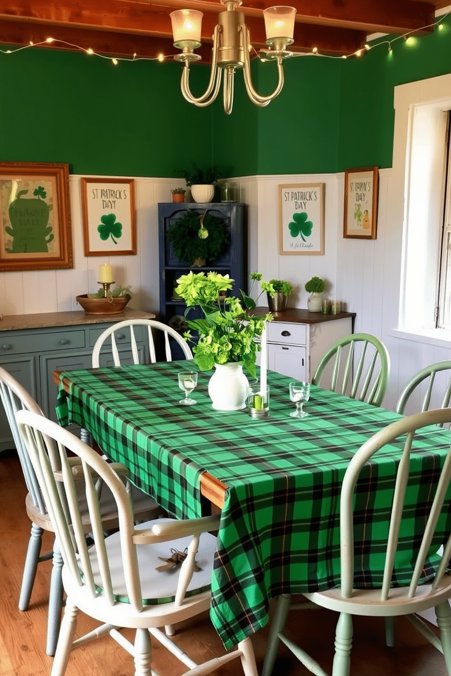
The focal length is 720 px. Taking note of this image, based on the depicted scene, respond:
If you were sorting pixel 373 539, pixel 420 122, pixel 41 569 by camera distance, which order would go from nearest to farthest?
1. pixel 373 539
2. pixel 41 569
3. pixel 420 122

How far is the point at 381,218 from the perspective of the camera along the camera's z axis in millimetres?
4398

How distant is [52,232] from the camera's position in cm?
482

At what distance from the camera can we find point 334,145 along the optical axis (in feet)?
15.7

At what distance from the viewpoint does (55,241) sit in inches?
191

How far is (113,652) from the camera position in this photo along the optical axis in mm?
2469

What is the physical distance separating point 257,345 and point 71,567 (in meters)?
1.01

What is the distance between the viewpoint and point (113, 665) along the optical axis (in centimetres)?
240

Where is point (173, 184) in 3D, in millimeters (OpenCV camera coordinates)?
(-381, -1125, 5258)

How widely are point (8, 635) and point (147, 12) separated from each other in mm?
3153

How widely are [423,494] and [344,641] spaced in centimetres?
44

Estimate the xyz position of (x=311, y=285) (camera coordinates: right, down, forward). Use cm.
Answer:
(58, -35, 480)

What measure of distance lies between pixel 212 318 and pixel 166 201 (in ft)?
9.90

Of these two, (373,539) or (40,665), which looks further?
(40,665)

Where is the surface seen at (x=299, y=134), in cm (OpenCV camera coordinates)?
(50, -137, 483)

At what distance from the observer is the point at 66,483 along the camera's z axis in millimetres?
1864

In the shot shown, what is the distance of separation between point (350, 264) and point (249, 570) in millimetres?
3187

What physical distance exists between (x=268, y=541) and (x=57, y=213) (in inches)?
137

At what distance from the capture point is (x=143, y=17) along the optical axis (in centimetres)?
390

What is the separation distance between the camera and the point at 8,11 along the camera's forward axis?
3523 mm

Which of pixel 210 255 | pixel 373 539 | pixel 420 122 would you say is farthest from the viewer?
pixel 210 255

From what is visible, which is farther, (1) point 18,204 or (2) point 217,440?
(1) point 18,204

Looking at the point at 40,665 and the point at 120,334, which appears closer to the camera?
the point at 40,665
